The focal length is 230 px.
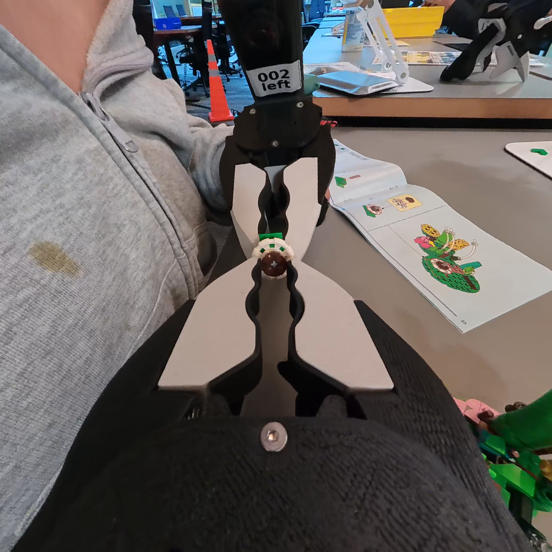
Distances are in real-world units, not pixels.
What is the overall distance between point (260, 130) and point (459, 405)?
236mm

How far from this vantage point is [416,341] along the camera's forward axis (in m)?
0.177

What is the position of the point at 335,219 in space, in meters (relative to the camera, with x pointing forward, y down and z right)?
(0.281, -0.069, 0.073)

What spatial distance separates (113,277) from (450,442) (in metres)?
0.135

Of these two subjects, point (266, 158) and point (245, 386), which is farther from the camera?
point (266, 158)

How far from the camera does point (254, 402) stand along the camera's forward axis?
0.154 meters

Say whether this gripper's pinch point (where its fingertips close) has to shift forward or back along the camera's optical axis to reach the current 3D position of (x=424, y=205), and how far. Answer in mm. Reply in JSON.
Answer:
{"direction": "forward", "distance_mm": 142}

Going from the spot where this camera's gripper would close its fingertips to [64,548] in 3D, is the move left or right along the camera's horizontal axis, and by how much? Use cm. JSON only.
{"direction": "left", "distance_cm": 3.3}

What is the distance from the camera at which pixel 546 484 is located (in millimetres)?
102

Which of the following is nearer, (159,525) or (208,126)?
(159,525)

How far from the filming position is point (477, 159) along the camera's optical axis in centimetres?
36.9

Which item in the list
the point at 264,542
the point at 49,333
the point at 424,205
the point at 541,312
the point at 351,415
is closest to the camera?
the point at 264,542

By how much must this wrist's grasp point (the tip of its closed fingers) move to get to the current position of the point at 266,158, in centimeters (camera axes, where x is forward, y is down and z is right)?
(4.8, -9.0, -0.7)

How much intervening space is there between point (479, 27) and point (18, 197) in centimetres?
83.1

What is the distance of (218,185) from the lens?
0.262m

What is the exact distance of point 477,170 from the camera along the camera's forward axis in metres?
0.346

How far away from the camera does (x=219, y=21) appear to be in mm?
3598

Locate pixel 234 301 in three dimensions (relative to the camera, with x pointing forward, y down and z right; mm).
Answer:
(95, 10, -17)

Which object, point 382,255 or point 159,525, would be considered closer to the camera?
point 159,525

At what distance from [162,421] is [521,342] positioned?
242 millimetres

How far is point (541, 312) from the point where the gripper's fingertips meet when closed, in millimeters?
225

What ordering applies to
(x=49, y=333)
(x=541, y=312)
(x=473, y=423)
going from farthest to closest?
(x=541, y=312)
(x=473, y=423)
(x=49, y=333)

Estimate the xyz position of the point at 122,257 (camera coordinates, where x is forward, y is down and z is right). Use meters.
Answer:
(0.116, -0.009, -0.077)

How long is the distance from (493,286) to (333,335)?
0.712 feet

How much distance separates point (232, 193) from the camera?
181mm

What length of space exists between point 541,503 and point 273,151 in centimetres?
24.7

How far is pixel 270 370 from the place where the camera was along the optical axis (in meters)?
0.167
